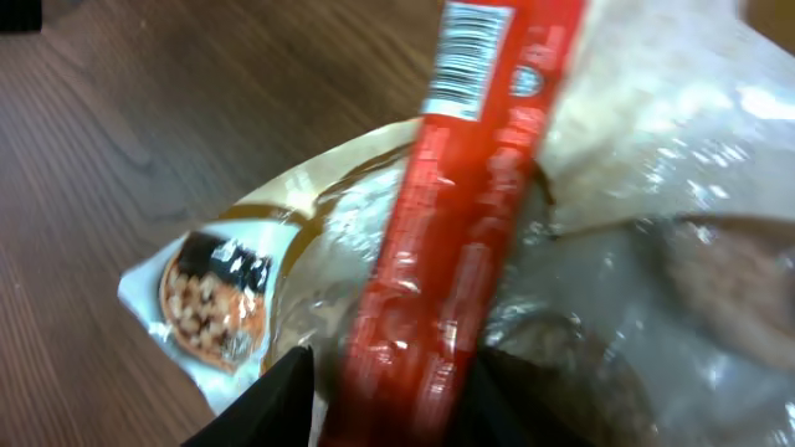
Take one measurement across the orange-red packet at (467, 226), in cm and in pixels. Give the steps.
Actual size ~ 2.7 cm
Opposite edges: (396, 206), (509, 239)
Apparent size = sqrt((509 - 396)**2 + (239 - 206)**2) = 118 px
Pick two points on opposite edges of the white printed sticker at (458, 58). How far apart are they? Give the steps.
Actual size ~ 1.4 cm
Opposite edges: (437, 54), (493, 66)
Apparent size = sqrt((493 - 437)**2 + (66 - 54)**2) = 57 px
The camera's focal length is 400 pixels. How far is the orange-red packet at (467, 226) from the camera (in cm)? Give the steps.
Depth = focal length * actual size / apparent size = 400 * 2.7 / 118 = 9.2 cm
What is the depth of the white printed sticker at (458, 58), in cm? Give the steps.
Depth = focal length * actual size / apparent size = 400 * 1.4 / 57 = 9.8 cm
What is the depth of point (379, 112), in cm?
14.2
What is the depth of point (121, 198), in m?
0.203
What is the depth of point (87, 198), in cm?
21.7
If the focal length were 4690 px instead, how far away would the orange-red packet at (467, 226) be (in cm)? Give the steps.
Depth = focal length * actual size / apparent size = 4690 * 2.7 / 118 = 107.3 cm
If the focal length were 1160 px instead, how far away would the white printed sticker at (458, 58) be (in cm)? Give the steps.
Depth = focal length * actual size / apparent size = 1160 * 1.4 / 57 = 28.5 cm
